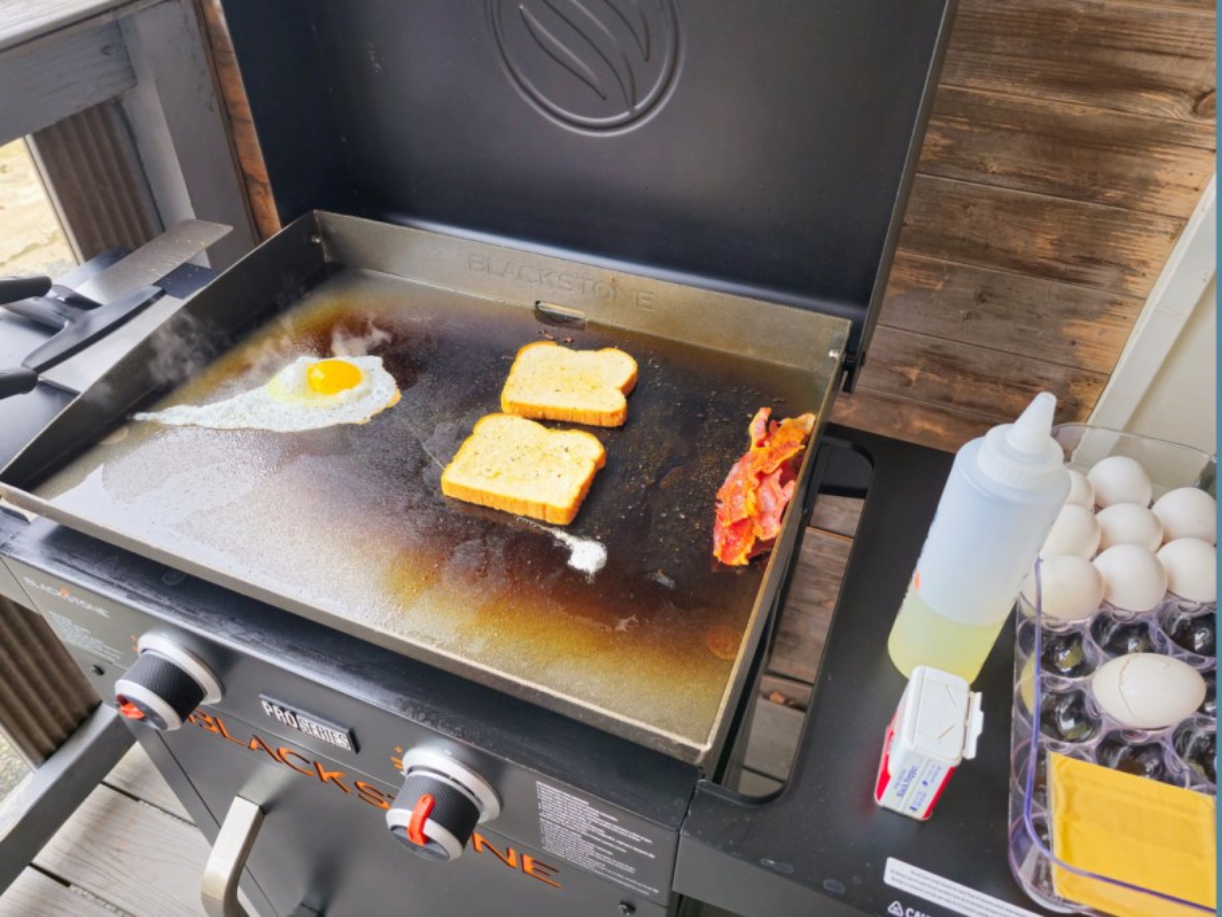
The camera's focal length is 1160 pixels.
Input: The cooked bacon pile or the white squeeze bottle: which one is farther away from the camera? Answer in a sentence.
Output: It's the cooked bacon pile.
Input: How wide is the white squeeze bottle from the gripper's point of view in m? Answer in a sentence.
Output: I'd estimate 0.065 m.
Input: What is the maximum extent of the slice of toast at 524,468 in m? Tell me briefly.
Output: Maybe 0.123 m.
